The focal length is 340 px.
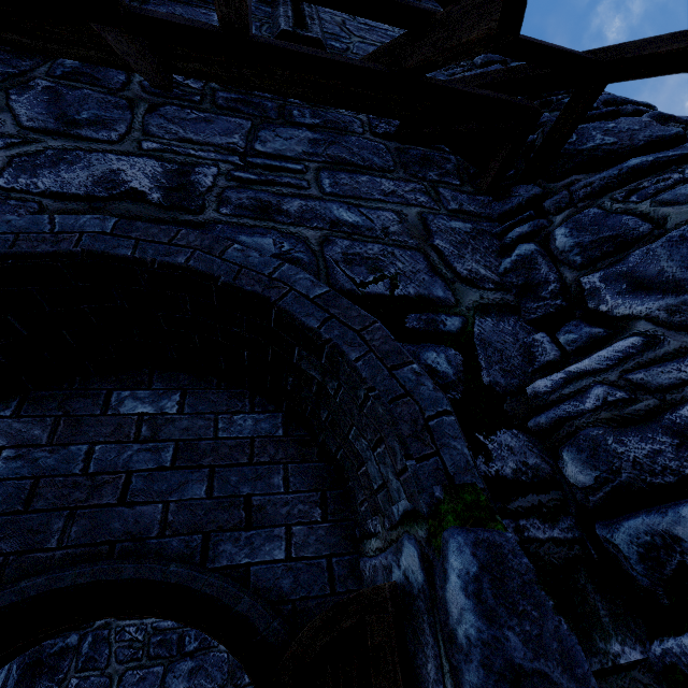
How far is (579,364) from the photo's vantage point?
1717 mm

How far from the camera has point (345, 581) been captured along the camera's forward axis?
2.02 m

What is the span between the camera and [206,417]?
239 centimetres

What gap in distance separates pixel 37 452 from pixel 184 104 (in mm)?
2736

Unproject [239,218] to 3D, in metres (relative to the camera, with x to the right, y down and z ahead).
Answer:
(-0.65, -0.78, 2.13)

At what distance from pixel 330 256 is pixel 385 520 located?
4.93 feet

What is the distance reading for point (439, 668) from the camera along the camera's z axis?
3.92 feet

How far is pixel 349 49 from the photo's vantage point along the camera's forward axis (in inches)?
180

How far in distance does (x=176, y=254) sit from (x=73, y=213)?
0.68 metres

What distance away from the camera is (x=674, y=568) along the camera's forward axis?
1287 mm

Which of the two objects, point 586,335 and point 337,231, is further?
point 337,231

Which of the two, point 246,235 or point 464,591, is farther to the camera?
point 246,235

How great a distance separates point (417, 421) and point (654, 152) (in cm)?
283

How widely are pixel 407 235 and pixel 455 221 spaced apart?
20.3 inches

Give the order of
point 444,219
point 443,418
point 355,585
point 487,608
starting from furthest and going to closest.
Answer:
point 444,219
point 355,585
point 443,418
point 487,608

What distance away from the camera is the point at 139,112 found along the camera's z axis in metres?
2.57

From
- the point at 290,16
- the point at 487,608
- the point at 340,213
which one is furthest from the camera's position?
the point at 290,16

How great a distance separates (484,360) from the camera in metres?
1.90

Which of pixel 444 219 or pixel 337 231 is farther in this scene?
pixel 444 219

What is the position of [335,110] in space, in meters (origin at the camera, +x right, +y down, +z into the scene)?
(-0.08, -2.29, 3.37)

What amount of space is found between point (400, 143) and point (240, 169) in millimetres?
1626

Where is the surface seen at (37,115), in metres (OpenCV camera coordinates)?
(-2.03, -1.51, 2.28)

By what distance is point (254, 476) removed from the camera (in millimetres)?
2240
